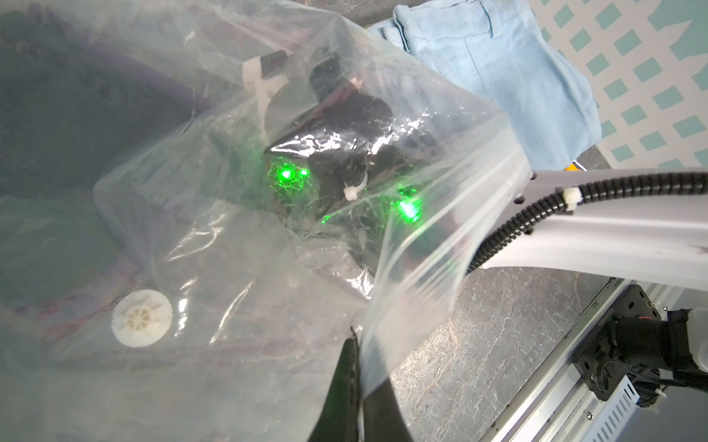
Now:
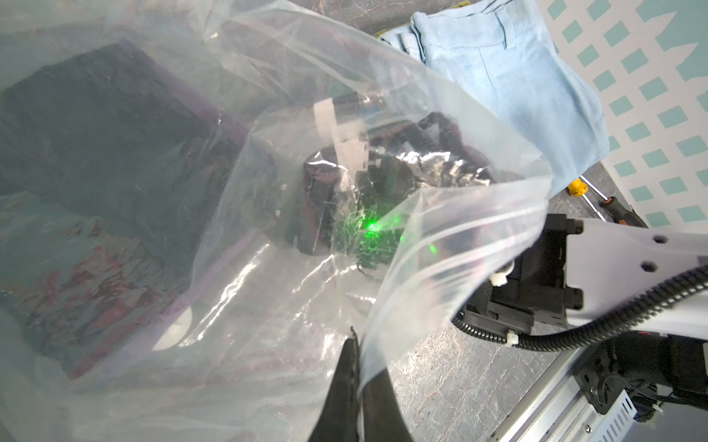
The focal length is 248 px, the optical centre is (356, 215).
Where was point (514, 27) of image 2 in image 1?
[499, 15]
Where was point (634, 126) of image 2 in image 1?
[630, 109]
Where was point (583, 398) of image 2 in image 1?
[584, 385]
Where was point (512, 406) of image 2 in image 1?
[512, 396]
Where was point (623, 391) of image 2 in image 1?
[624, 377]
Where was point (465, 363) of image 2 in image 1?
[463, 355]
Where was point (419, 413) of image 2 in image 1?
[418, 406]
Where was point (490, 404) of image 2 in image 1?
[489, 394]
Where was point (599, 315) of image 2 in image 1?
moved
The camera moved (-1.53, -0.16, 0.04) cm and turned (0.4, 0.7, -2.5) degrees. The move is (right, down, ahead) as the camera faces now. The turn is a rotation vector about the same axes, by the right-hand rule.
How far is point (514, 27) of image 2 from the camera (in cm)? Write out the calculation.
In image 1: (499, 15)
Lens distortion: small, but non-square pixels can throw off triangulation
Estimated depth ≈ 33.9 cm
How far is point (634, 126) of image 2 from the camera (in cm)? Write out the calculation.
In image 1: (630, 109)
Lens distortion: small
Corrected for the turn = (630, 109) rotated by (-0.4, -0.7, 2.5) degrees = (627, 124)
Shift in x = 627 - 634 = -7 px, too small to triangulate
Estimated depth ≈ 51.0 cm
